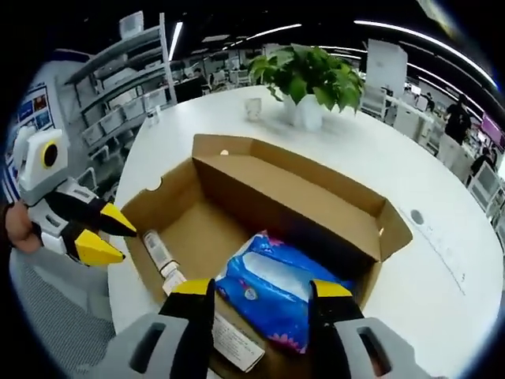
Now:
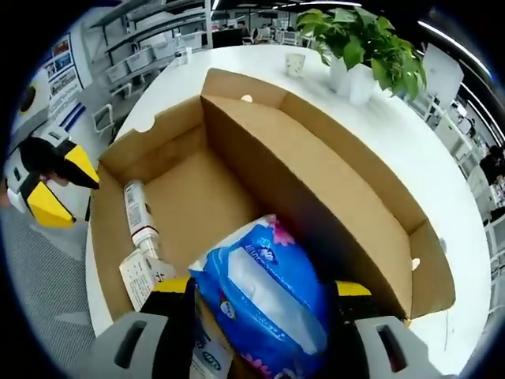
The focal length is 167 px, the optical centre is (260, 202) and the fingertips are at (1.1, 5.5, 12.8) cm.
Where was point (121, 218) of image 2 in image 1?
[148, 259]
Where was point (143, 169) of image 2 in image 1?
[156, 220]
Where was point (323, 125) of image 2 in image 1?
[285, 158]
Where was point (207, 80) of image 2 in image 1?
[195, 144]
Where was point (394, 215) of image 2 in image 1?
[360, 208]
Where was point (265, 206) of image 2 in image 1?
[259, 228]
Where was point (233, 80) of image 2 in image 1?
[212, 141]
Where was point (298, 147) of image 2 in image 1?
[269, 181]
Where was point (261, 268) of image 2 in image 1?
[268, 259]
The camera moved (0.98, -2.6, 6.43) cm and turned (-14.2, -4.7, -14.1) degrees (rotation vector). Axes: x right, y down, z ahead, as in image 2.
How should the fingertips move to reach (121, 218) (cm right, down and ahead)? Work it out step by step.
In image 1: (148, 259)
Lens distortion: too large to triangulate
Depth by eye ≈ 13.9 cm
Right of the camera ≈ -15.6 cm
Down from the camera ≈ 1.7 cm
Offset = (right, down, depth) - fingertips = (-15.6, 1.7, 13.9) - (1.1, 5.5, 12.8) = (-16.7, -3.8, 1.1) cm
If I closed now, would that point be between the fingertips? no
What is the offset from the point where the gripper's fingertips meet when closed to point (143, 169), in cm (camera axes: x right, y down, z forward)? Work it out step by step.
In image 1: (156, 220)
Lens distortion: too large to triangulate
Depth by eye ≈ 18.0 cm
Right of the camera ≈ -15.6 cm
Down from the camera ≈ -4.5 cm
Offset = (right, down, depth) - fingertips = (-15.6, -4.5, 18.0) - (1.1, 5.5, 12.8) = (-16.7, -10.0, 5.2) cm
If I closed now, would that point be between the fingertips? no
